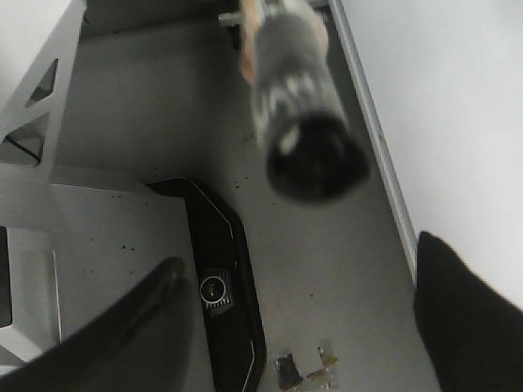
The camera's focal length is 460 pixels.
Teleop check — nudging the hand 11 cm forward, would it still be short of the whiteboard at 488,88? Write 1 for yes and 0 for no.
1
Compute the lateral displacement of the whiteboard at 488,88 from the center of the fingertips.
Probably 14.3 cm to the right.
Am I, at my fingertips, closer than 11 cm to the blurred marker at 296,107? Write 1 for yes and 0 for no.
1
